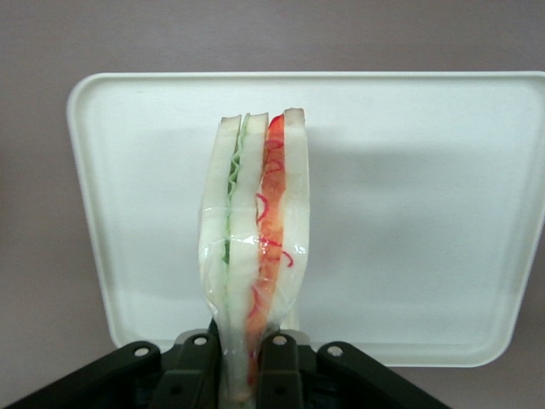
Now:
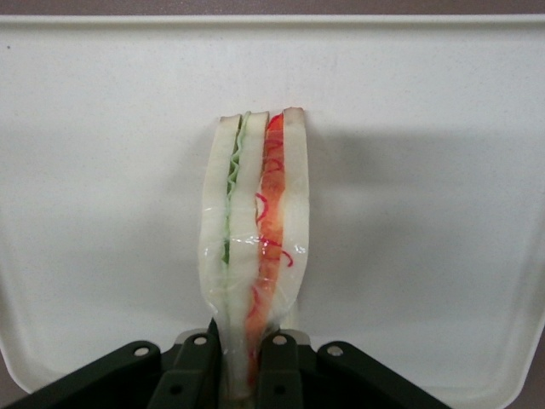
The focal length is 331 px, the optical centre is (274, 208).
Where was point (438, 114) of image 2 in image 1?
[445, 137]
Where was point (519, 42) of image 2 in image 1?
[499, 89]
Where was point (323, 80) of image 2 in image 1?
[364, 114]
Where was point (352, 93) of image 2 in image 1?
[384, 123]
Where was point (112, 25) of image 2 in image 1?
[218, 76]
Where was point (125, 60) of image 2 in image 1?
[224, 99]
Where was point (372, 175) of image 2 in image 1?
[397, 181]
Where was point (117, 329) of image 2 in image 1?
[197, 300]
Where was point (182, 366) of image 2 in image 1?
on the gripper
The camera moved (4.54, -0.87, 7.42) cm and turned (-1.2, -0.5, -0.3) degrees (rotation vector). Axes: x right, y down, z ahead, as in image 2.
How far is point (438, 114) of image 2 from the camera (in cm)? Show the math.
Same point in image 1: (445, 137)
Lens distortion: small
Corrected for the turn = (445, 137) rotated by (1.2, 0.5, 0.3) degrees = (450, 130)
Parallax in y = 130 − 114 = 16 px
Pixels from centre = 130 − 208 = -78 px
Depth = (focal length × move down − pixels from centre × move ahead) ÷ parallax = (331 × (-0.87) − (-78) × 7.42) ÷ 16 = (-287.97 − (-578.76)) ÷ 16 = 290.79 ÷ 16 = 18.2 cm
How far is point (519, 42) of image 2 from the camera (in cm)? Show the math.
Same point in image 1: (499, 89)
Lens distortion: small
Corrected for the turn = (499, 89) rotated by (1.2, 0.5, 0.3) degrees = (506, 82)
Parallax in y = 82 − 42 = 40 px
Pixels from centre = 82 − 208 = -126 px
Depth = (focal length × move down − pixels from centre × move ahead) ÷ parallax = (331 × (-0.87) − (-126) × 7.42) ÷ 40 = (-287.97 − (-934.92)) ÷ 40 = 646.95 ÷ 40 = 16.2 cm
